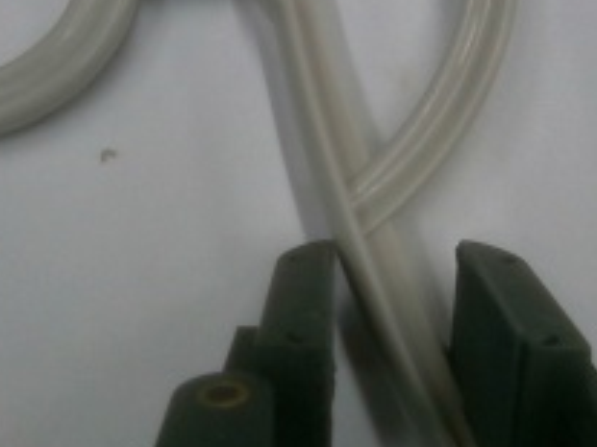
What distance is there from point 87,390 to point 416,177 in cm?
6.6

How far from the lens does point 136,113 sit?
11.9 cm

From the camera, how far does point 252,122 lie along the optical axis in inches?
4.63

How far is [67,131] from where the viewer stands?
0.120m

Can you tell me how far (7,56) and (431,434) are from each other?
0.105 meters

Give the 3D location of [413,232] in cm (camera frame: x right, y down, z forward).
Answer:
(1.8, 0.1, 9.8)

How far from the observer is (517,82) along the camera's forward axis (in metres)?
0.118

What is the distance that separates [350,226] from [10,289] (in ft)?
0.206

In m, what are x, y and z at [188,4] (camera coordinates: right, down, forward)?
(-0.021, -0.042, 0.125)

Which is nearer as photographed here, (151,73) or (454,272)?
(454,272)

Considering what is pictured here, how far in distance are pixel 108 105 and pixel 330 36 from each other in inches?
1.72

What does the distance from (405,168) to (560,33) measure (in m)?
0.051

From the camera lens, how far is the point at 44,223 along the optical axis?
116 millimetres

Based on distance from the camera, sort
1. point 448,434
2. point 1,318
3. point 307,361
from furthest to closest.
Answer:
point 1,318 → point 448,434 → point 307,361

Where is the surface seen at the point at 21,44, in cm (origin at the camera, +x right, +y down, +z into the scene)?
(-5.3, -3.4, 12.6)

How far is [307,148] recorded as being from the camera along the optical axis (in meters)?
0.112

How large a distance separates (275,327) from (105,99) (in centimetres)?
6.9

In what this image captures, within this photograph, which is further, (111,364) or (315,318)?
(111,364)

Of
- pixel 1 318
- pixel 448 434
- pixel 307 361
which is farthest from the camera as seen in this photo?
pixel 1 318

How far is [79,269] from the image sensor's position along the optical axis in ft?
0.373

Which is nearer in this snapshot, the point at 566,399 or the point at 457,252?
the point at 566,399

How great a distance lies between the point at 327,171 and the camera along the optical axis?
9.9 cm

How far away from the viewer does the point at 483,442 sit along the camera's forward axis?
7.9 cm
